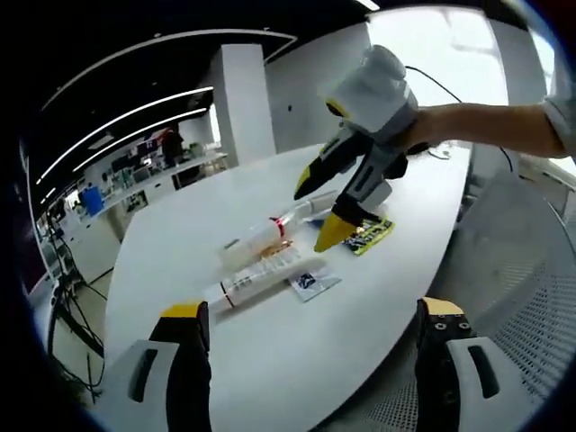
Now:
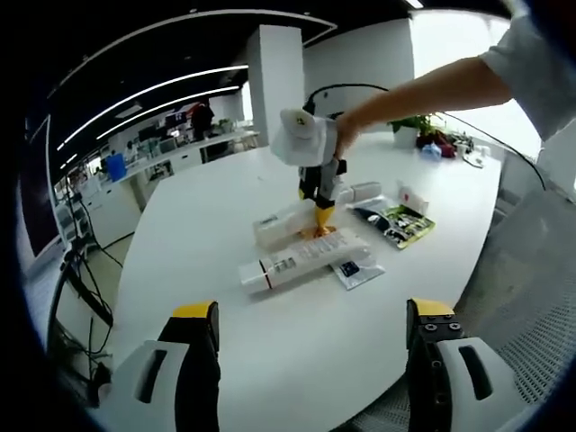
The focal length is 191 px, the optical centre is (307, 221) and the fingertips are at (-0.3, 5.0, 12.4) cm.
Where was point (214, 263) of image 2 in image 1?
[185, 288]
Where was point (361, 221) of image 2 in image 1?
[318, 233]
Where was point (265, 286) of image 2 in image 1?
[228, 306]
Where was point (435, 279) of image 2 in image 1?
[395, 279]
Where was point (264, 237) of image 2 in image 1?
[229, 258]
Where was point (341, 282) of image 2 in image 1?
[298, 294]
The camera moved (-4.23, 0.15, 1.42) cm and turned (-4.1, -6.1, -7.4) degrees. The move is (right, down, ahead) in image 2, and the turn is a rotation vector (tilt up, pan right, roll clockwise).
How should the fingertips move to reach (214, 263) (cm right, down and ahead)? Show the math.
Same point in image 1: (185, 288)
Lens distortion: too large to triangulate
Depth: about 28.5 cm
Right of the camera: about -15.4 cm
Down from the camera: about 6.8 cm
Offset = (right, down, depth) - fingertips = (-15.4, 6.8, 28.5) - (-0.3, 5.0, 12.4) = (-15.1, 1.8, 16.1) cm
Between the fingers? no
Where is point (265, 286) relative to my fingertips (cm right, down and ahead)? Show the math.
Same point in image 1: (228, 306)
Lens distortion: too large to triangulate
Depth: about 22.8 cm
Right of the camera: about -5.2 cm
Down from the camera: about 8.2 cm
Offset = (right, down, depth) - fingertips = (-5.2, 8.2, 22.8) - (-0.3, 5.0, 12.4) = (-4.9, 3.2, 10.4) cm
Between the fingers? no
